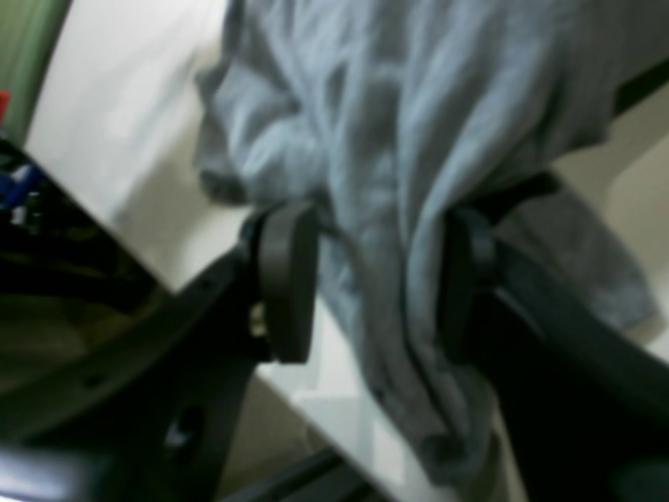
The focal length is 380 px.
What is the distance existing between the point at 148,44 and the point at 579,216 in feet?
1.162

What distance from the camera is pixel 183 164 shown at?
0.908 ft

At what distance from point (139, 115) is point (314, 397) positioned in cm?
27.2

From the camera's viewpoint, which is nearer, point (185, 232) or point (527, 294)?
point (527, 294)

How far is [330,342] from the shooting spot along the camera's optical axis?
0.595 feet

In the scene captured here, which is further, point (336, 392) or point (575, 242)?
point (336, 392)

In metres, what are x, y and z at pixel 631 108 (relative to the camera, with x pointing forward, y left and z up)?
(0.118, -0.099, 0.048)

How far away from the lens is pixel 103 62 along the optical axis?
0.382 meters

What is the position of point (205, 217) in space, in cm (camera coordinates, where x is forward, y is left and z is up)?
(25.3, 8.1, 2.1)

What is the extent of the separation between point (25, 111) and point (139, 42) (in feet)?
0.897

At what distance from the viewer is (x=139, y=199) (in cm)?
30.6

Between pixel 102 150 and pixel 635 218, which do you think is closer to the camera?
pixel 635 218

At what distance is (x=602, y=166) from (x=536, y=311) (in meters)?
0.084

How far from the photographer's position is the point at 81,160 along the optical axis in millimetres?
382

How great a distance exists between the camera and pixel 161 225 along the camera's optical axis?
282 millimetres

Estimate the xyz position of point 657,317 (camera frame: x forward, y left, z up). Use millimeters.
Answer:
(106, -98, -20)

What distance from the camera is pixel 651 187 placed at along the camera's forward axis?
4.41 inches

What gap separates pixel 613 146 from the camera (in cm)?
12.0

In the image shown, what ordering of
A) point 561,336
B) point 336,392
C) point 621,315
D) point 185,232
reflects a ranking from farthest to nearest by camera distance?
point 185,232
point 336,392
point 621,315
point 561,336

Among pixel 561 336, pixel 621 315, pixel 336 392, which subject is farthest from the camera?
pixel 336 392

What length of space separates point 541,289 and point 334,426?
0.434 ft

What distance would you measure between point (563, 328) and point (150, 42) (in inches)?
14.83

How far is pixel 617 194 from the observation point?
0.115 metres
